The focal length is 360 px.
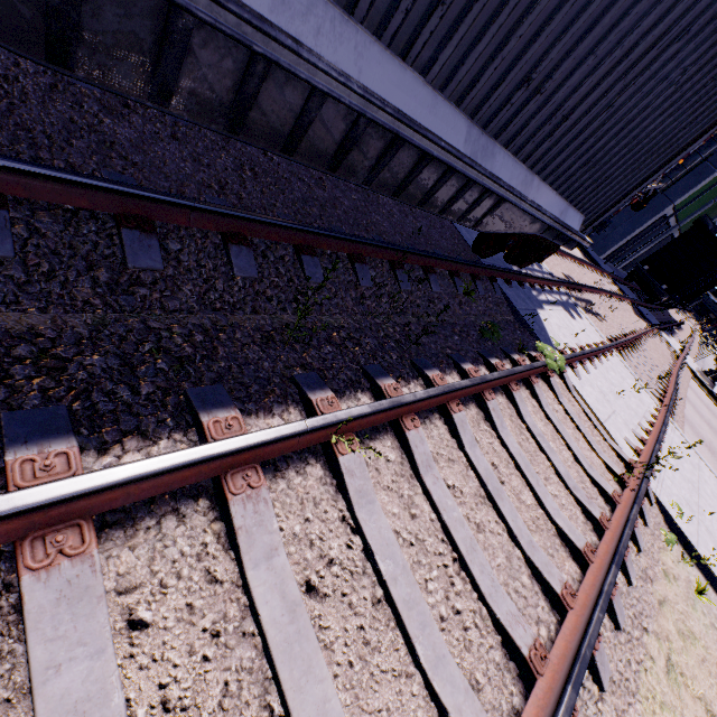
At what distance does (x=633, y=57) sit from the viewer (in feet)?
12.5

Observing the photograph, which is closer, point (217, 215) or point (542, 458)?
point (217, 215)

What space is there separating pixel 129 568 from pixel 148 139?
347 centimetres

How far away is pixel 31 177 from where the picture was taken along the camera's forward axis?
2.14 metres

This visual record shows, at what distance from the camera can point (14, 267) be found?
6.61 feet

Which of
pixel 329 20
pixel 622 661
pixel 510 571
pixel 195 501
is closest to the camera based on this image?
pixel 195 501

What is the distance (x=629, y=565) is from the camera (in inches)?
154

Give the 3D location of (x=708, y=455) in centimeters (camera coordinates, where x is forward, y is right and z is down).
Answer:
(1115, 1089, 301)

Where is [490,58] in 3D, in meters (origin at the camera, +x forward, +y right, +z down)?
(3.03, 1.11, -2.53)

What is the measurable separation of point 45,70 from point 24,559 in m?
3.79

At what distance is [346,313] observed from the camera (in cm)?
374

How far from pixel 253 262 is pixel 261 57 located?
4.66ft

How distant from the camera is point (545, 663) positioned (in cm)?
240

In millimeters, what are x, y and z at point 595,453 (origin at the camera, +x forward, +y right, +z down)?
(5336, 3527, 1409)

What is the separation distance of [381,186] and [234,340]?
2.17 meters

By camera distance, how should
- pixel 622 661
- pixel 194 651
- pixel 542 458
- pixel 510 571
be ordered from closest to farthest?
pixel 194 651
pixel 510 571
pixel 622 661
pixel 542 458

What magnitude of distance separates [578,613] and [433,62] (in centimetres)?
452

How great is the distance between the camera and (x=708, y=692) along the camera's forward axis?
377 cm

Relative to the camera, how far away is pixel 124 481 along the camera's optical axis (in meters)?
1.46

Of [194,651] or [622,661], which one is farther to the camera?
[622,661]

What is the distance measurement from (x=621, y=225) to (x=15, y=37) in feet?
106

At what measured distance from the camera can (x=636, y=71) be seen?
403 cm
